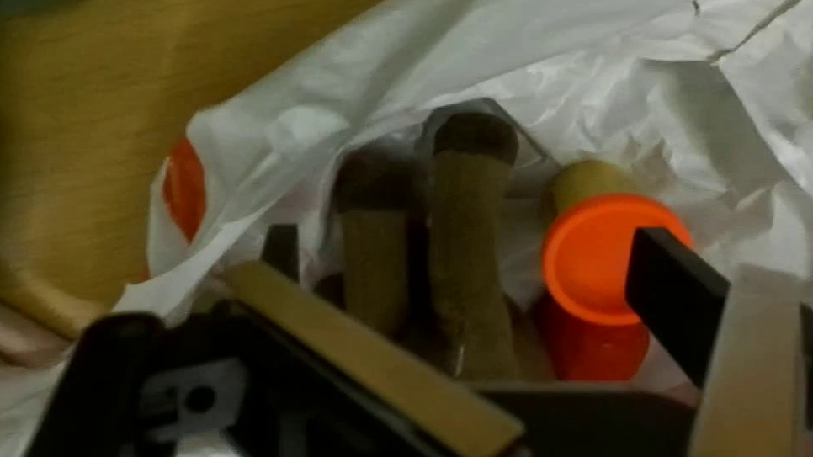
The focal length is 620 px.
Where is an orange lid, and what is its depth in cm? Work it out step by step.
Pixel: (592, 231)
Endpoints: (569, 312), (646, 197)
Span in the image = sqrt((646 - 569)**2 + (312 - 197)**2) = 138 px
Physical span ~ 5.0 cm
Depth = focal length * physical span / span in the image = 620 * 5.0 / 138 = 22.5 cm
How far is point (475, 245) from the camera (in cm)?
22.2
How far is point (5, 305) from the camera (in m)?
0.256
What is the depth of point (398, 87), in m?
0.200
